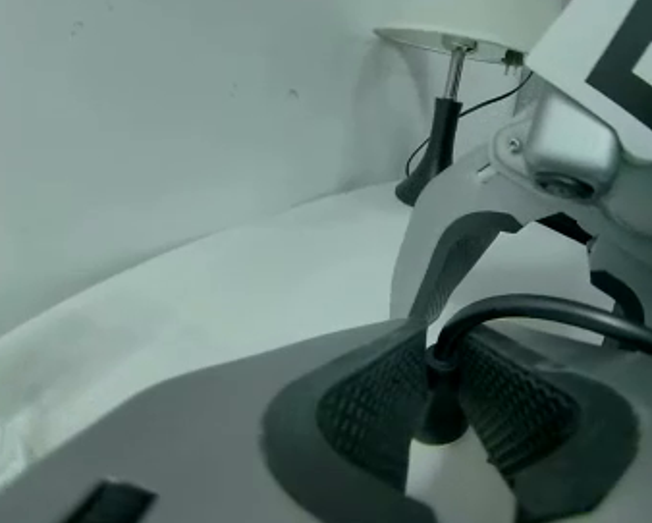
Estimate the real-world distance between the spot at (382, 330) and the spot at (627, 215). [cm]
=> 9.1 centimetres
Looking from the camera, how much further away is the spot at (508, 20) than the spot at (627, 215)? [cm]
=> 10.2 centimetres
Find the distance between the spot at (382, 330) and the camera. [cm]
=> 11.0 centimetres
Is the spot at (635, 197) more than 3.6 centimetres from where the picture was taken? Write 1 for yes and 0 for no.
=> 1
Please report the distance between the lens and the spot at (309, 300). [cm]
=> 21.7 centimetres
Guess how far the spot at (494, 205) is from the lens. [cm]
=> 8.8 centimetres
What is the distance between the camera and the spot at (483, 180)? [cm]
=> 8.9 centimetres
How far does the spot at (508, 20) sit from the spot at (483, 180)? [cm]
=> 20.3 centimetres
